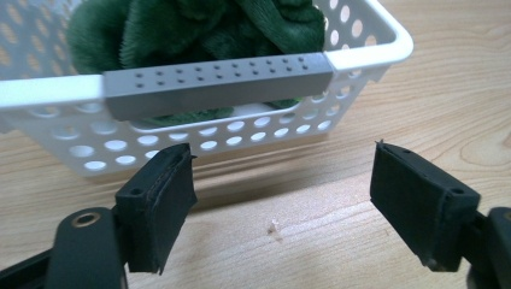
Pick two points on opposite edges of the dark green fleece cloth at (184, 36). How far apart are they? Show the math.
Physical span: about 13.9 cm
Endpoints: (66, 36), (323, 36)
Span in the image = 323 - 66 = 257 px
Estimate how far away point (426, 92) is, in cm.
21.4
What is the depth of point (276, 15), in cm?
14.5
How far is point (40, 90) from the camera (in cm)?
7.9
